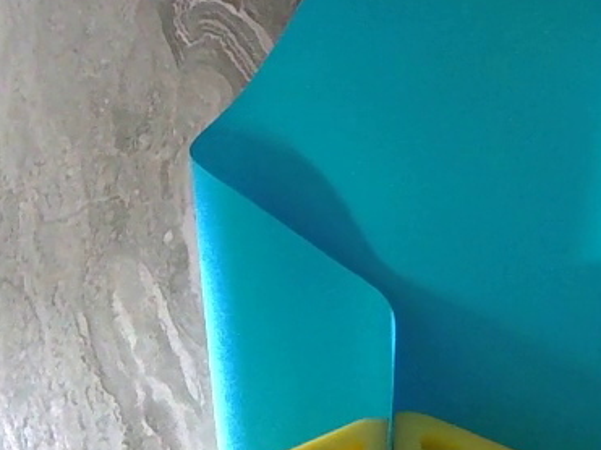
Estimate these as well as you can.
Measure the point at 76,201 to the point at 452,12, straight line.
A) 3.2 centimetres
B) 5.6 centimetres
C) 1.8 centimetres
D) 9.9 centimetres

D

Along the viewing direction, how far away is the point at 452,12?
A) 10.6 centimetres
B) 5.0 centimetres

A

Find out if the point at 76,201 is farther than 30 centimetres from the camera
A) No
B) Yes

A

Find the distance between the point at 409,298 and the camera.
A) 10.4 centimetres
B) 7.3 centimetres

A

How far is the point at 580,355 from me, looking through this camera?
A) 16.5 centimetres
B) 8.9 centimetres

B

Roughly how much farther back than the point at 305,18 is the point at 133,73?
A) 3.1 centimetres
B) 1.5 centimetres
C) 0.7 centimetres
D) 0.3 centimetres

A

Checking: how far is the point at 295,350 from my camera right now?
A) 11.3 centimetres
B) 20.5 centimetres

A

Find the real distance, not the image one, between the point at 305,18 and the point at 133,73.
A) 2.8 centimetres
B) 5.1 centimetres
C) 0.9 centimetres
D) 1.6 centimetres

B

